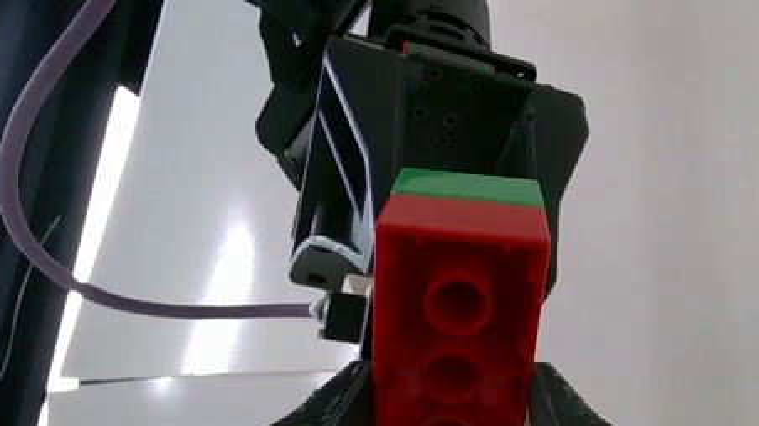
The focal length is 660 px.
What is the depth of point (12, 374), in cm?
180.8
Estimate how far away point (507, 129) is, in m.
0.215
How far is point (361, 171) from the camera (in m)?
0.183
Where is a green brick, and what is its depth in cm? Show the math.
Pixel: (415, 181)
Edge pixels: (397, 180), (539, 194)
Size in the image = √((539 - 397)² + (194 - 180)²) = 143 px
Actual size ≈ 3.1 cm
Distance = focal length · actual size / size in the image = 660 · 3.1 / 143 = 14.3 cm
